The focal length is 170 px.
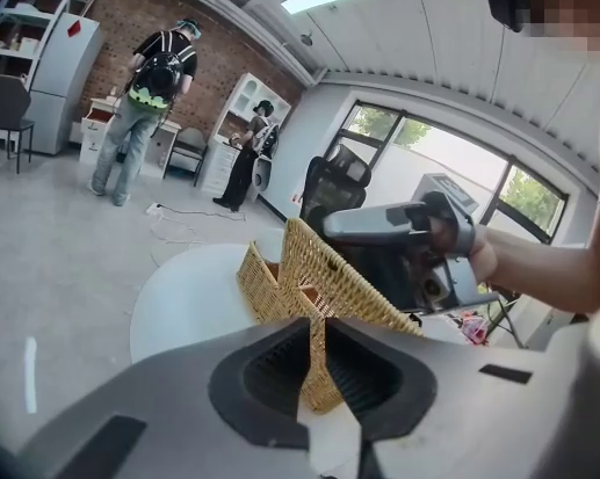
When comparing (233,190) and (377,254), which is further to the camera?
(233,190)

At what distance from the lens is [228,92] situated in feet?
7.140

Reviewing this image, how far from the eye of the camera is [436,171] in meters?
1.786

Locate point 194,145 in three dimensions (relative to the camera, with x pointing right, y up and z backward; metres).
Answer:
(-1.671, 1.431, -2.324)

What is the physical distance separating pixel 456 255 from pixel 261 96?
3.266 m

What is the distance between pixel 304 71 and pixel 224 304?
353.3 cm

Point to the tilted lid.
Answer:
(333, 281)

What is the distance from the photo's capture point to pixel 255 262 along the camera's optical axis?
316mm

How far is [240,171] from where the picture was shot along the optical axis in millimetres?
2190

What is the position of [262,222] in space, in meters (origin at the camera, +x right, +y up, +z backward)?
(-0.547, 0.253, -2.549)

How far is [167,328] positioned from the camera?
203mm

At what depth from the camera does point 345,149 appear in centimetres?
89.1

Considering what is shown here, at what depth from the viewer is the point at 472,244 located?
4.53 inches

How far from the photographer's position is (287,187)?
3.016 meters

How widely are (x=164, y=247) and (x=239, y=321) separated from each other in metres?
1.251

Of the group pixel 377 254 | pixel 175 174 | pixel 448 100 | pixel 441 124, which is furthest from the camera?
pixel 175 174

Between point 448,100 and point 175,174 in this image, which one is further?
point 175,174

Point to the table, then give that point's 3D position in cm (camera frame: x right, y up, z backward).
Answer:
(189, 297), at (-18.6, -9.8, -26.7)

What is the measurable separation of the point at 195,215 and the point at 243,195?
807 mm
